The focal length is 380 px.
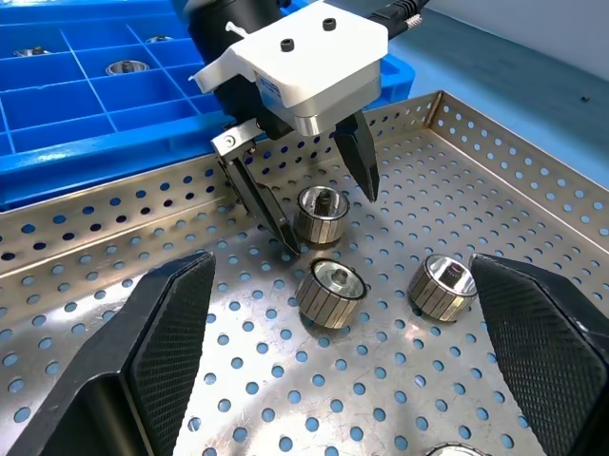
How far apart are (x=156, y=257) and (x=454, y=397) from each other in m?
0.183

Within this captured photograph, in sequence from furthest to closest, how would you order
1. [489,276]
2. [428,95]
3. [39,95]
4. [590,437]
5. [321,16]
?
[428,95] > [39,95] > [321,16] > [489,276] > [590,437]

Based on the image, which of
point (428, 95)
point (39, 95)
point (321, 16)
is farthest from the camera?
point (428, 95)

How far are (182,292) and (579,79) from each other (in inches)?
24.02

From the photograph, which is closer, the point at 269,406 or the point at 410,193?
the point at 269,406

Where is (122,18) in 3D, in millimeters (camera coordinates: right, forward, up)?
(-170, 351, 204)

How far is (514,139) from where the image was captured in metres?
0.308

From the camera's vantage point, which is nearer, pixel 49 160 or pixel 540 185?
pixel 49 160

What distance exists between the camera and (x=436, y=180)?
313 mm

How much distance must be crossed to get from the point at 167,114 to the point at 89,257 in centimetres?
11.9

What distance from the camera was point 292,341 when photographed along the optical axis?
0.201 metres

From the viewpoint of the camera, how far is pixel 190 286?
84mm

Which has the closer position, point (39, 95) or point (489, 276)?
point (489, 276)

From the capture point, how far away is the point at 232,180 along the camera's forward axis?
0.209 metres

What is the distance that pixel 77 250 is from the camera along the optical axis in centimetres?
21.8

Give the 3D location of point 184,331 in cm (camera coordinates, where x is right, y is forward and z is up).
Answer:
(-2.5, 7.9, -2.1)

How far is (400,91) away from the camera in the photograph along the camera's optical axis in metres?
0.316

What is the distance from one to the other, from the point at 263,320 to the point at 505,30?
0.600m

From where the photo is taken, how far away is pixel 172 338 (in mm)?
73

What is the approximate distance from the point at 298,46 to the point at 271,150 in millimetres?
129

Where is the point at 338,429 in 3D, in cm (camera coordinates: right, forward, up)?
(1.8, 17.3, -9.3)

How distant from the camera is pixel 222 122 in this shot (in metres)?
0.225

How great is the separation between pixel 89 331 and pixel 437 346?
186 mm
